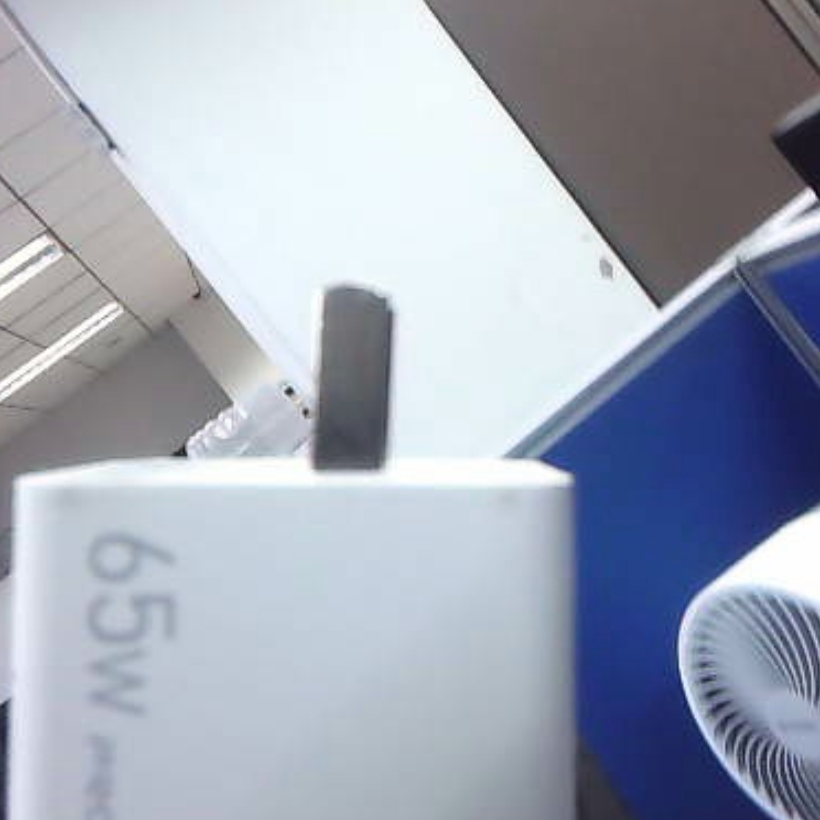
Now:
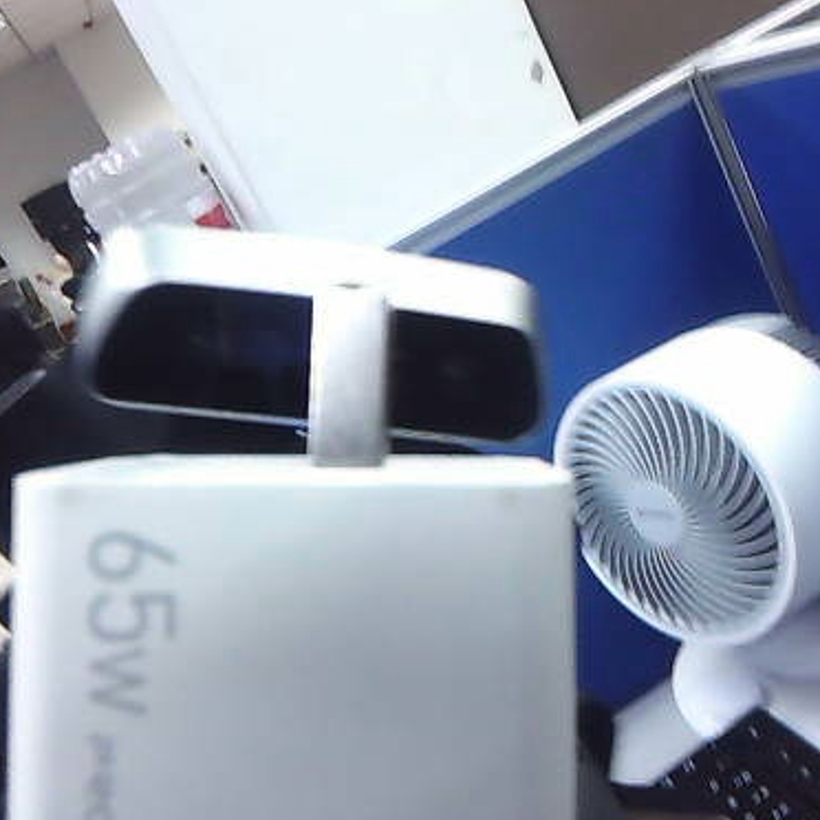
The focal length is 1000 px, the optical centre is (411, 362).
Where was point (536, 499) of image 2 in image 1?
moved
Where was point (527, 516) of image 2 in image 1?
moved
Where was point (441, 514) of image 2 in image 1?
moved
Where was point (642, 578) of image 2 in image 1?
[802, 798]
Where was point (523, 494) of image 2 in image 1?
moved
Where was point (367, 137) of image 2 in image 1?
[461, 352]
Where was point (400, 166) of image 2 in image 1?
[498, 372]
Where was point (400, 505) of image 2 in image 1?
moved
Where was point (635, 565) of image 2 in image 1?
[791, 784]
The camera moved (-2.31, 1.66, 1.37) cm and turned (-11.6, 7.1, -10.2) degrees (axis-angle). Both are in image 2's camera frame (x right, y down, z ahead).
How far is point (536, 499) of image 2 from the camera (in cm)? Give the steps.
Match in image 1: it moved, so can't triangulate
Estimated depth ≈ 8.0 cm
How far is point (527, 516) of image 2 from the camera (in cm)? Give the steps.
Match in image 1: it moved, so can't triangulate
Estimated depth ≈ 8.0 cm
